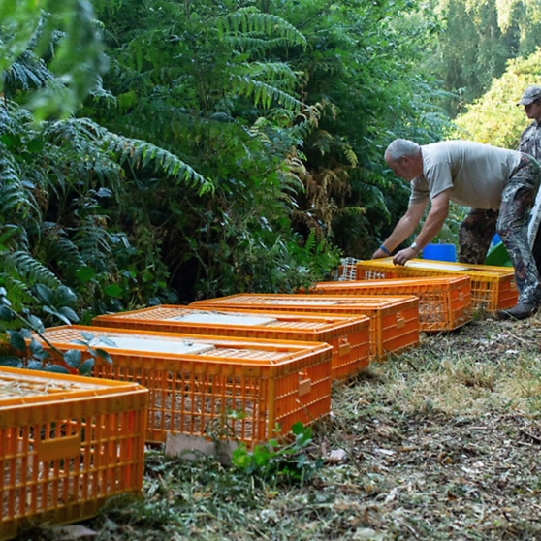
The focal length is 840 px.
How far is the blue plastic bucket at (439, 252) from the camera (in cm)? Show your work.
Edges: (421, 252), (456, 252)
Actual size ~ 31.6 cm
Size in pixels = 456 - 421 = 35 px
Distance from the camera = focal length * actual size / size in pixels = 840 * 31.6 / 35 = 758.4 cm
